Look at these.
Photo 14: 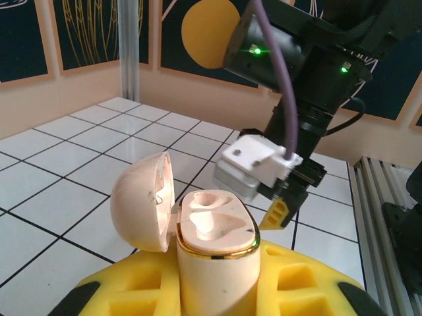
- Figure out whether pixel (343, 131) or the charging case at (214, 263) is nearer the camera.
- the charging case at (214, 263)
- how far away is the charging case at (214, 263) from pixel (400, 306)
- around 39.9 cm
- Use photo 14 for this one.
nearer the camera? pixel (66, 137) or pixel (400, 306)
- pixel (400, 306)
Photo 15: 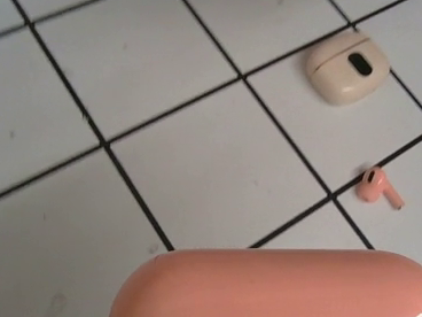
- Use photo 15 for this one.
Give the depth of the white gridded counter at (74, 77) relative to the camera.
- around 29.8 cm
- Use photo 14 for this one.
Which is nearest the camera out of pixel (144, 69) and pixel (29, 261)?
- pixel (29, 261)
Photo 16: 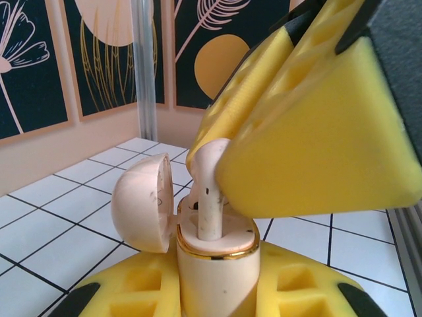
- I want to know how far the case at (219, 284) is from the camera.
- around 5.9 cm
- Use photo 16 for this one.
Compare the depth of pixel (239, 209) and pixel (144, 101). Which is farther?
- pixel (144, 101)
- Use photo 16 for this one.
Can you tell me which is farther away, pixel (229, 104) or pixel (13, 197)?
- pixel (13, 197)
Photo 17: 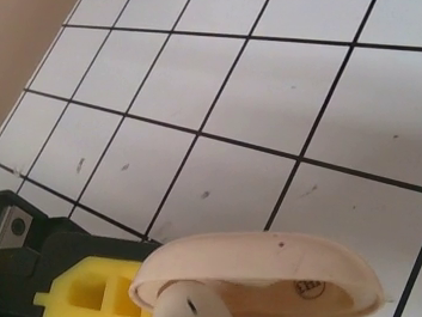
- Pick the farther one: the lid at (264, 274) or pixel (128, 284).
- pixel (128, 284)
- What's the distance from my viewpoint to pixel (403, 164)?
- around 30.6 cm
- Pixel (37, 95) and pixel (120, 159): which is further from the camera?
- pixel (37, 95)
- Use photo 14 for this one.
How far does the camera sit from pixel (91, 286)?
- around 6.4 cm
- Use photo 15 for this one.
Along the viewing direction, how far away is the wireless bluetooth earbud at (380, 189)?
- around 26.8 cm
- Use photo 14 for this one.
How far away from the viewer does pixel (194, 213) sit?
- around 7.8 cm
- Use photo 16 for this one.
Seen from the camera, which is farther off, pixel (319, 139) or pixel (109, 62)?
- pixel (109, 62)
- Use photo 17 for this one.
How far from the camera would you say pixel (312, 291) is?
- around 10.2 cm
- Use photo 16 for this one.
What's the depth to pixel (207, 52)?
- around 71.8 cm
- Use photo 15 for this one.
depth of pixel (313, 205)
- around 27.2 cm
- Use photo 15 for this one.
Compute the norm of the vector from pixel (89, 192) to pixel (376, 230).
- around 17.1 cm
